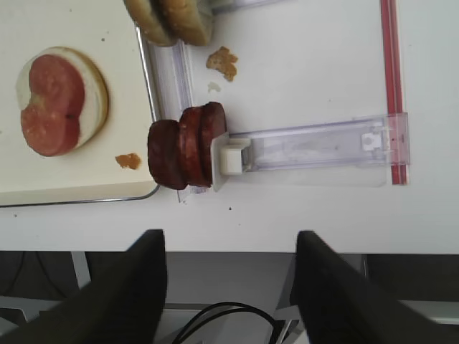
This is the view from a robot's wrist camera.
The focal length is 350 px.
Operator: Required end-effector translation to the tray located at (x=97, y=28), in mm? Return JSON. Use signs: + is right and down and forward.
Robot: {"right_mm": -115, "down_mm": -69, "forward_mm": 233}
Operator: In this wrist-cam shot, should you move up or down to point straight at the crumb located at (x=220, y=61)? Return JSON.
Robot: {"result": "up"}
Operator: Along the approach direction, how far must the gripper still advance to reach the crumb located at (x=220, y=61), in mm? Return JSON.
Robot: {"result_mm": 197}
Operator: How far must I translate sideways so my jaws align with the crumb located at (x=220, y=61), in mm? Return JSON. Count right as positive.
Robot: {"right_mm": -7}
